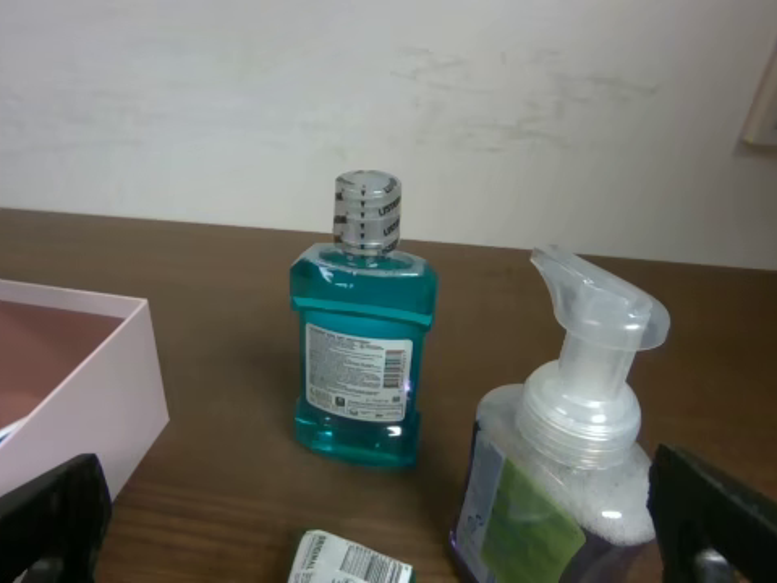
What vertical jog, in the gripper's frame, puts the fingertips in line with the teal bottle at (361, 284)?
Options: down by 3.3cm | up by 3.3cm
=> down by 3.3cm
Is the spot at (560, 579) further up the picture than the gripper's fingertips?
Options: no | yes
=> no
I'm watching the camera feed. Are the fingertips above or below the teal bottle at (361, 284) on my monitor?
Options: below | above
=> below
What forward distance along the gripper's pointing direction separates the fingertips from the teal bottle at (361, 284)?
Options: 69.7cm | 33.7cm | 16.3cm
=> 16.3cm
